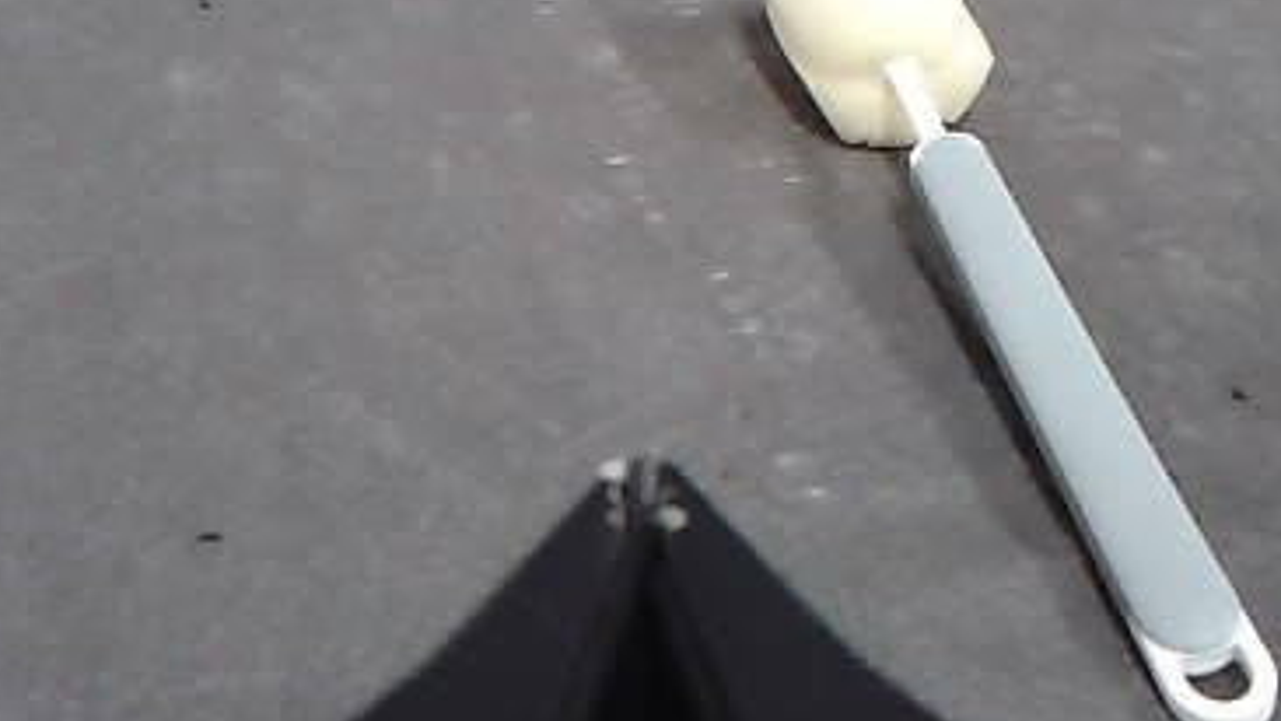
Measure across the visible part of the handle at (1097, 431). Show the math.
Physical size ≈ 1.9 cm
Endpoints: (1047, 457), (1131, 415)
Apparent size = √((1131 − 1047)² + (457 − 415)²) = 94 px
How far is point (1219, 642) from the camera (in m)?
0.277
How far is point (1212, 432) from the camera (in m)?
0.339
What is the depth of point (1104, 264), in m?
0.394
